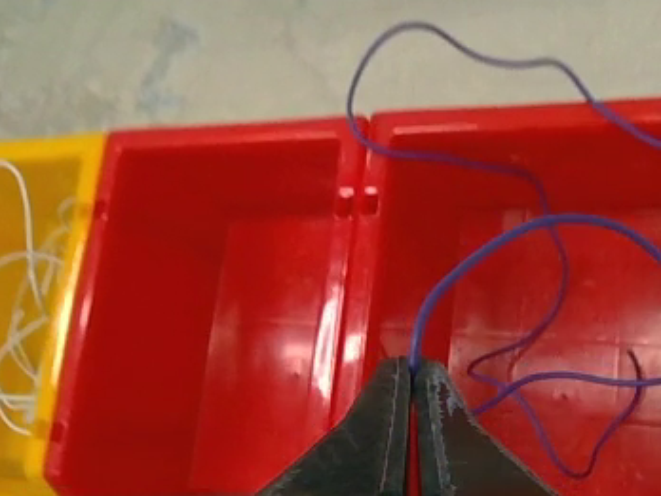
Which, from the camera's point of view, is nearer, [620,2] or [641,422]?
[641,422]

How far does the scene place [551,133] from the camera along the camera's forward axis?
0.787 feet

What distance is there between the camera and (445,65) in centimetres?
34.9

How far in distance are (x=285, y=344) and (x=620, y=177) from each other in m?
0.167

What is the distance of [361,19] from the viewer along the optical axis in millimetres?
378

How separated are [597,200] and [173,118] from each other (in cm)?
23.8

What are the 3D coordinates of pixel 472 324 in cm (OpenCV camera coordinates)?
(5.9, 3.2, 30.7)

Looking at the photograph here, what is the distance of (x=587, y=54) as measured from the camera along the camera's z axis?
317mm

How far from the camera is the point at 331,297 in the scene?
0.837 feet

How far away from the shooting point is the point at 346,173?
0.868 ft

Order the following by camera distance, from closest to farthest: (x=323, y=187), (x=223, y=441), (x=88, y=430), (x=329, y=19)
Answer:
(x=88, y=430), (x=323, y=187), (x=223, y=441), (x=329, y=19)

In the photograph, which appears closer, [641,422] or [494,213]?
[641,422]

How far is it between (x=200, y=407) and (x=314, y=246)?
0.303ft

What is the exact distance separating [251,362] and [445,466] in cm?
27.2

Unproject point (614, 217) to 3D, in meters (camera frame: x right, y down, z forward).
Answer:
(0.113, -0.012, 0.288)

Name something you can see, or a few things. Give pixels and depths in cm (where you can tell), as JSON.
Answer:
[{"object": "red bin", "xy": [217, 257], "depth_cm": 37.1}, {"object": "purple wire", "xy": [555, 219]}]

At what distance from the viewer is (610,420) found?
10.67 inches

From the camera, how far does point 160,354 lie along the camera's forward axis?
333mm
